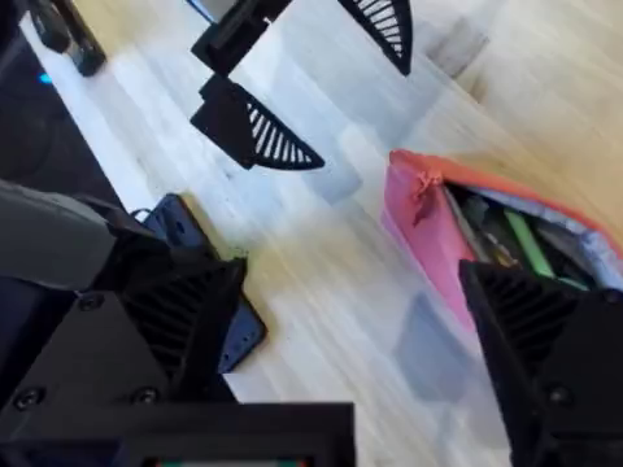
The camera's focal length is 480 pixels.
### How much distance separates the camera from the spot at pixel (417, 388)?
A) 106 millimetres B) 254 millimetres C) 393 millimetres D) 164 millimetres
C)

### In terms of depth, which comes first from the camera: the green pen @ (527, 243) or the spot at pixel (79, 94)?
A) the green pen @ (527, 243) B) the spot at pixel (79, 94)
A)

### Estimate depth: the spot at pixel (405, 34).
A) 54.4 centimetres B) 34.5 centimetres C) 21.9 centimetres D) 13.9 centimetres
B)

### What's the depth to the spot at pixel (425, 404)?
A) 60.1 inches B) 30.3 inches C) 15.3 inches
C)

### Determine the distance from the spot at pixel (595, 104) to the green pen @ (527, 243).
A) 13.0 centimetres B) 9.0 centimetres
A)

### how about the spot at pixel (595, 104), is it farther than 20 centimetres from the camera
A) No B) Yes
B)

